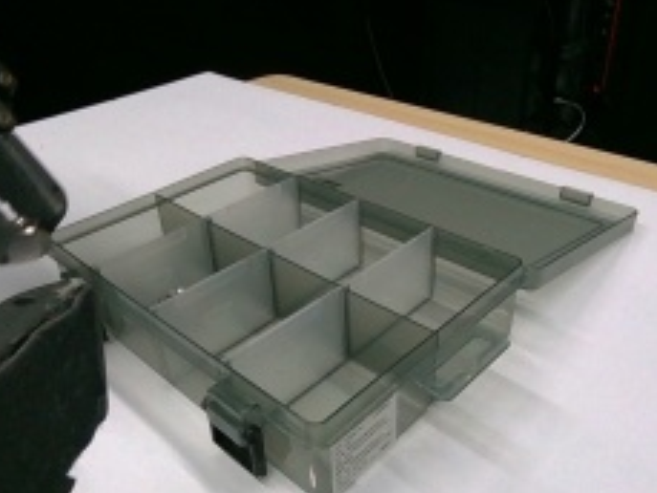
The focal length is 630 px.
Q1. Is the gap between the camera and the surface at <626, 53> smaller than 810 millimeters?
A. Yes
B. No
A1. B

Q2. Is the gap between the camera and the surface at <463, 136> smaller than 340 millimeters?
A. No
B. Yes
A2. A

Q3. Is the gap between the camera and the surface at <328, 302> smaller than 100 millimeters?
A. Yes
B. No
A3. B

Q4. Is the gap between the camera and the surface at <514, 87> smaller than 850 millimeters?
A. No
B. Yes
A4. A

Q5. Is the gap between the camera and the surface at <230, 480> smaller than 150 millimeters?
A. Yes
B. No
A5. B

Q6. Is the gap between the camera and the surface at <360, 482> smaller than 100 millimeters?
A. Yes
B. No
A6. B

